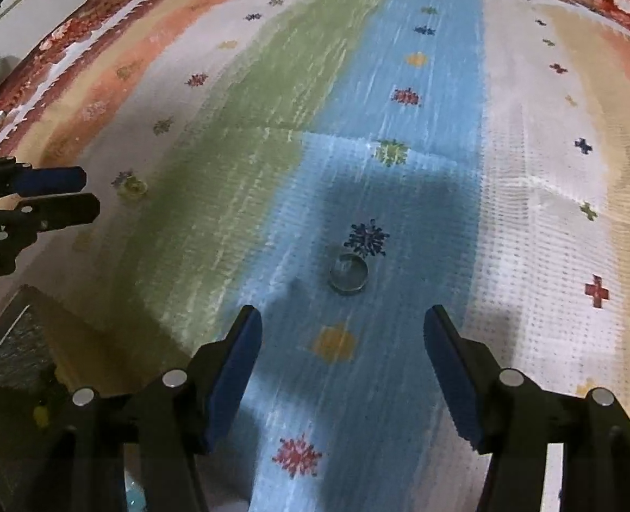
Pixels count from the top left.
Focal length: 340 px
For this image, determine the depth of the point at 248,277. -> Approximately 17.9 cm
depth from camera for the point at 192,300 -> Approximately 17.8 cm
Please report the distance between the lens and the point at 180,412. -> Approximately 7.0 cm
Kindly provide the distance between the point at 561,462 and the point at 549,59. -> Approximately 34.7 cm
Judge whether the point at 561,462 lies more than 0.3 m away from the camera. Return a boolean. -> False
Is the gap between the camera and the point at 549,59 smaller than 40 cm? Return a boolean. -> True
